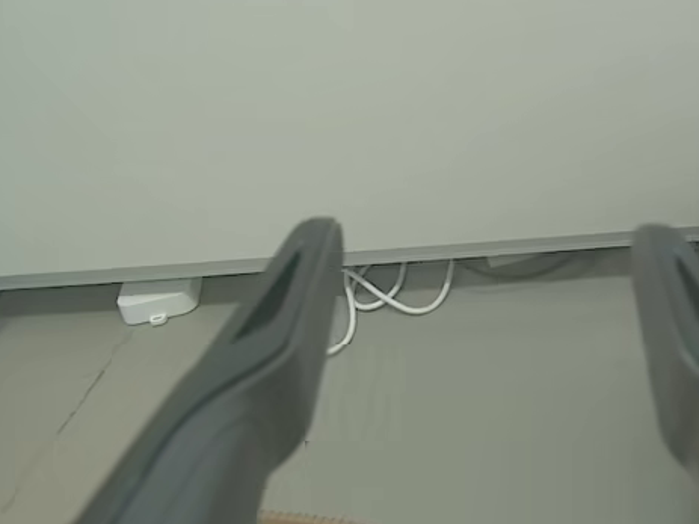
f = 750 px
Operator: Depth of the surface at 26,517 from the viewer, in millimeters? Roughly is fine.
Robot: I'd say 786 millimeters.
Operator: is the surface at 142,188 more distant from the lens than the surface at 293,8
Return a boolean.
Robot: True
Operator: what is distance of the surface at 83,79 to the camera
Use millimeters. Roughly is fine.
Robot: It's roughly 809 millimeters from the lens.
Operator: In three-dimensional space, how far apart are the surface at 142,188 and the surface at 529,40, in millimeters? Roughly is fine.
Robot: Around 465 millimeters, point to point.
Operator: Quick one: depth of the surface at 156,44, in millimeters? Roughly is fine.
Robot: Approximately 768 millimeters.
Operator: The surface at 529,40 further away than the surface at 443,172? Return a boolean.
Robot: False
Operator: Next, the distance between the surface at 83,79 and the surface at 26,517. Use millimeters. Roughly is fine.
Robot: That's roughly 434 millimeters.
